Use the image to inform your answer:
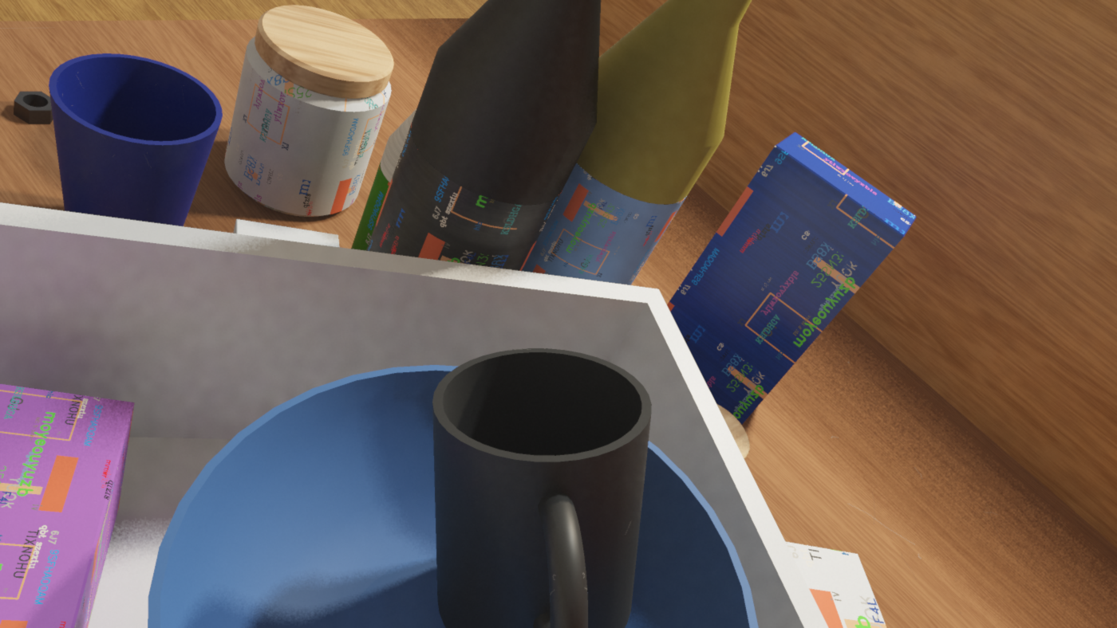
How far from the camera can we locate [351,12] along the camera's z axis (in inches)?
92.35

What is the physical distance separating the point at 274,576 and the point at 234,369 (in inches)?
4.58

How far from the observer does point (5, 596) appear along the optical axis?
0.246 meters

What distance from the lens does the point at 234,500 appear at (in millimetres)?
274

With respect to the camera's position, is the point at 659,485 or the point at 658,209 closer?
the point at 659,485

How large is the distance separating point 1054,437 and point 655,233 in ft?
1.400

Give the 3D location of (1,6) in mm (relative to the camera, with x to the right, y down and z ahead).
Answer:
(-1144, -631, 1726)

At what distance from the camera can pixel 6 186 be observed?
45.6 centimetres

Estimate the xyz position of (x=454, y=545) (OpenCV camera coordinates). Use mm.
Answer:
(-32, 71, 258)

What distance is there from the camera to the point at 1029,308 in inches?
25.50

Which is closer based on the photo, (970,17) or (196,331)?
(196,331)

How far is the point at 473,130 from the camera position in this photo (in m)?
0.345

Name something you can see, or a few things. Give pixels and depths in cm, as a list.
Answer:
- box (781, 270): 51.2 cm
- jar (307, 111): 48.1 cm

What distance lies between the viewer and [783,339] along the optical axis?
52.9 centimetres

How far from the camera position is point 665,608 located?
297 mm

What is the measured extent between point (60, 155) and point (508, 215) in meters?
0.223

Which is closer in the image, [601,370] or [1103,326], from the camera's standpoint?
[601,370]

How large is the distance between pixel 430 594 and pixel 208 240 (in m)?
0.157
